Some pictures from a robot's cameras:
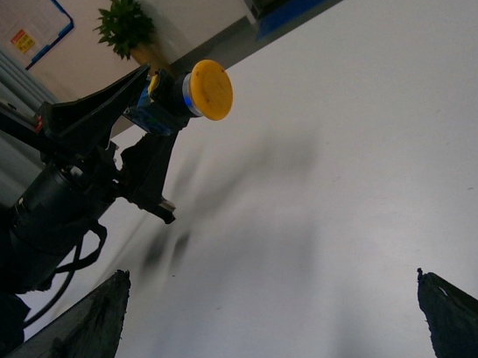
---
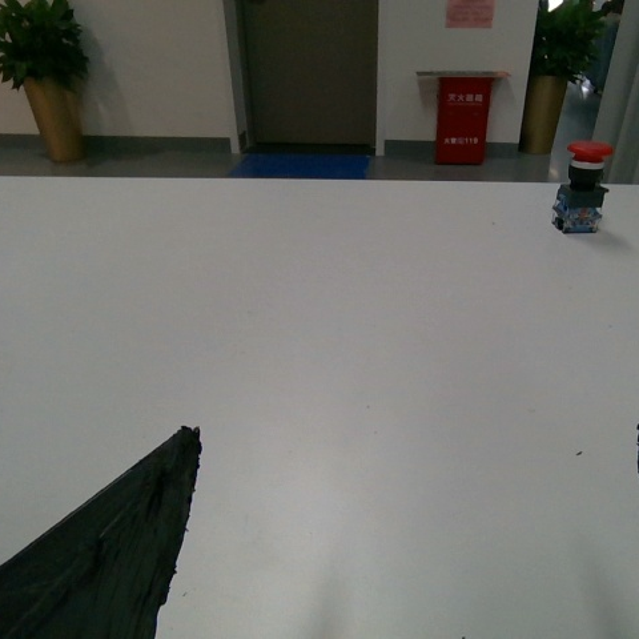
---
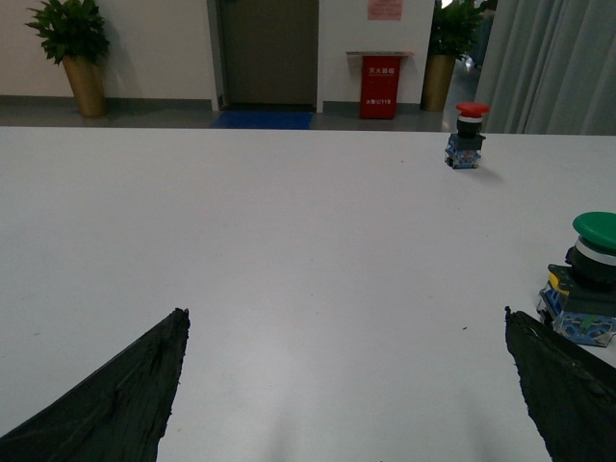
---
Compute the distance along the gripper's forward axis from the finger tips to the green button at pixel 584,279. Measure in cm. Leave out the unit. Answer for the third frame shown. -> 9.5
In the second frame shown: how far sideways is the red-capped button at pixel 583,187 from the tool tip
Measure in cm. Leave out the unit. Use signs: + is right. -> 18.2
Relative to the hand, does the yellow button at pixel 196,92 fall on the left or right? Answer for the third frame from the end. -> left
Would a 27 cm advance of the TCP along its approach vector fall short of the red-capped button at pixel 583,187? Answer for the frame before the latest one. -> yes
